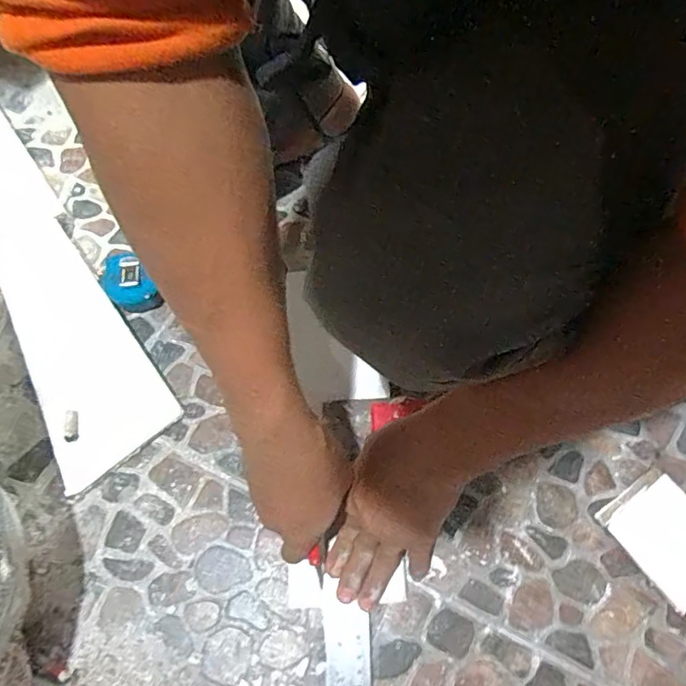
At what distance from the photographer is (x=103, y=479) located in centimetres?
48.1

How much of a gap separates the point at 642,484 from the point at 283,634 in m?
0.356

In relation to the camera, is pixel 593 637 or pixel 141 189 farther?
pixel 593 637

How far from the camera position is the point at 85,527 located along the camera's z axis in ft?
1.533

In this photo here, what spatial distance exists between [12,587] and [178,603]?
0.407 feet

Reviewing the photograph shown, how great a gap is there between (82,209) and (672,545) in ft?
2.318

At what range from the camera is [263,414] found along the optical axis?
30.2 centimetres

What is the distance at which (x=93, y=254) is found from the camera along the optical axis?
1.916ft

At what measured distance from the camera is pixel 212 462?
49.0cm

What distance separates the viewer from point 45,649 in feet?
1.392

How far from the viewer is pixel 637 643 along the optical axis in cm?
41.1

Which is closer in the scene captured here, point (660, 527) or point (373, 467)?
point (373, 467)

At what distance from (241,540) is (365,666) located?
149mm

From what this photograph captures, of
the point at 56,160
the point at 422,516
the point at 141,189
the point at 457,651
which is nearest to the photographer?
the point at 141,189

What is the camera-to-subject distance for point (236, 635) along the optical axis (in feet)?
1.401

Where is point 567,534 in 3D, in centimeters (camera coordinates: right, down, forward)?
(21.0, 17.8, 44.7)

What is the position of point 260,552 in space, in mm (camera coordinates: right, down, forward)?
(-71, 187, 453)

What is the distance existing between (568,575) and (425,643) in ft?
0.465

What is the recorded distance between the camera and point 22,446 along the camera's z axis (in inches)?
19.66

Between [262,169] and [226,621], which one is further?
[226,621]

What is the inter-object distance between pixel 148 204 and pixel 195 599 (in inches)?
13.66

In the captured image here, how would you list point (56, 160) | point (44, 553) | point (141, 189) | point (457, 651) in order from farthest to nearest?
point (56, 160) → point (44, 553) → point (457, 651) → point (141, 189)

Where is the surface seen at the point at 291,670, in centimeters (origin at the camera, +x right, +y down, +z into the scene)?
(-4.0, 26.9, 41.3)
